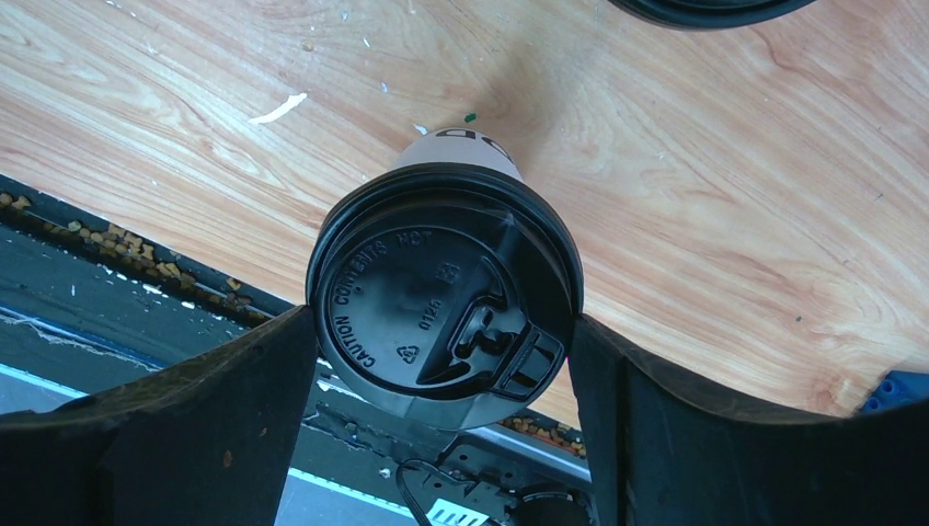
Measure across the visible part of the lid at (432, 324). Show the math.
Physical size ≈ 8.1 cm
Endpoints: (404, 415), (483, 169)
Apparent size = √((483 − 404)² + (415 − 169)²) = 258 px
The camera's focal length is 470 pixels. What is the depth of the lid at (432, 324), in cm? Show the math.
Distance from the camera = focal length × physical size ÷ apparent size = 470 × 8.1 ÷ 258 = 14.8 cm
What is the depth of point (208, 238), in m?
0.272
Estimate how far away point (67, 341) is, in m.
0.308
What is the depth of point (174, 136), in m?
0.242
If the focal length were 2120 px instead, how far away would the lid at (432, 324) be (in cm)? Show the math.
Distance from the camera = focal length × physical size ÷ apparent size = 2120 × 8.1 ÷ 258 = 66.6 cm
